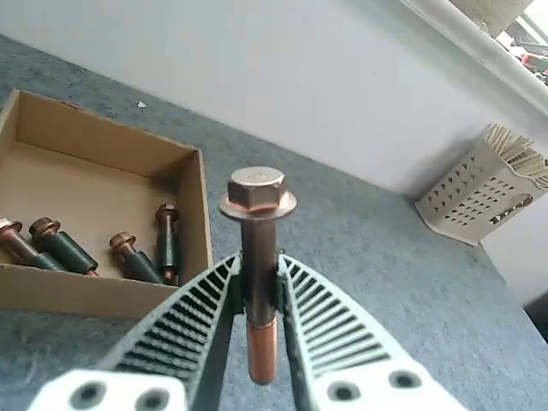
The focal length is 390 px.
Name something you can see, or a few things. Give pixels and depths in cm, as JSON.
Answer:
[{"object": "beige perforated holder", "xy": [479, 193], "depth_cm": 59.6}, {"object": "copper bolt", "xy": [258, 222], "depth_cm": 10.1}]

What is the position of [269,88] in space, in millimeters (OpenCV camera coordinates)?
(-7, -147, 490)

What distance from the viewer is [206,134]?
0.472 meters

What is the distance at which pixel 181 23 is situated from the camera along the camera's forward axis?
41.8 centimetres

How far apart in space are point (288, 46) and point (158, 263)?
0.990 ft

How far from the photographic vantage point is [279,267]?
119mm

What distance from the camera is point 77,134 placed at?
0.312 meters

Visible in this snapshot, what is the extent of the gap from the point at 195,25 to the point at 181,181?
0.597 feet

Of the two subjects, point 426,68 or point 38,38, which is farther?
point 426,68

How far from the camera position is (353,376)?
7.6cm

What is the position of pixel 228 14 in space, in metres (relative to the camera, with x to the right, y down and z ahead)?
(-0.051, -0.206, 0.421)

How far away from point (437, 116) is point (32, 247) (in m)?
0.532

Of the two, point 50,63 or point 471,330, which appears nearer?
point 50,63

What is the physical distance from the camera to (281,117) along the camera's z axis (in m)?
0.522

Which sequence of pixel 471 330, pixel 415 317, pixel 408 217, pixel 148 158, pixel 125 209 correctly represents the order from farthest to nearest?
1. pixel 408 217
2. pixel 471 330
3. pixel 415 317
4. pixel 148 158
5. pixel 125 209

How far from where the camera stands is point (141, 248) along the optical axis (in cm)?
30.2

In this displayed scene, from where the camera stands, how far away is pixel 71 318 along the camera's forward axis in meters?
0.242

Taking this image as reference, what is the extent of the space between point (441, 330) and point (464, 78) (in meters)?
0.338
